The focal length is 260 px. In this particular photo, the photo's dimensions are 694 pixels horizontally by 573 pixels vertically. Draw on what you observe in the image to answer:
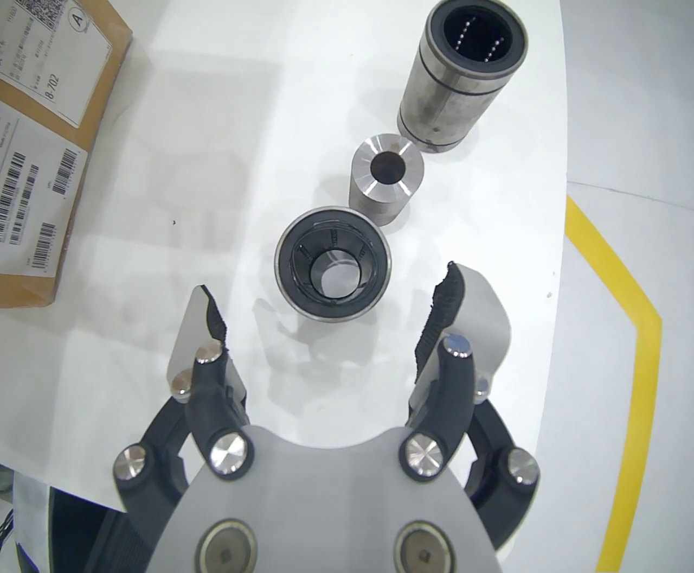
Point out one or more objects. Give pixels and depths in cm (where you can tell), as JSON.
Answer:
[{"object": "short linear bearing", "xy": [331, 265]}, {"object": "long linear bearing", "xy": [462, 82], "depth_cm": 11.7}, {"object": "steel bushing", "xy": [385, 179], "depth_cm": 14.2}]

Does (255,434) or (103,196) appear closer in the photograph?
(255,434)

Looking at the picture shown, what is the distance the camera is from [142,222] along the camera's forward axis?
0.186 metres

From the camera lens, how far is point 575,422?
28.05 inches

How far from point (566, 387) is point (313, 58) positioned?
1015 millimetres

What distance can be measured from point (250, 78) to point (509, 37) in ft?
0.568

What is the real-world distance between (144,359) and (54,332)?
8.0 centimetres

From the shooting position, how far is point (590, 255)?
29.90 inches

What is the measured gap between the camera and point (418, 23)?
187 millimetres

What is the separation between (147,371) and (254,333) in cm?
8.3

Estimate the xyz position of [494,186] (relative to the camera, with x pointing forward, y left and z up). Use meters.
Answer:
(0.178, -0.110, 0.064)

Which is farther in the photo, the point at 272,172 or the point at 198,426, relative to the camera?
the point at 272,172

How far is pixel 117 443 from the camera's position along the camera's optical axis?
6.93 inches

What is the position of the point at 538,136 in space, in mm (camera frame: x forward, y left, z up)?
(179, -147, 104)

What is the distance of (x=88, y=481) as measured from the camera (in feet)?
0.571

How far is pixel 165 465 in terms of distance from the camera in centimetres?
7.1

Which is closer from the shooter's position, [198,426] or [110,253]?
[198,426]

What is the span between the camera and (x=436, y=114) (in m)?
0.143
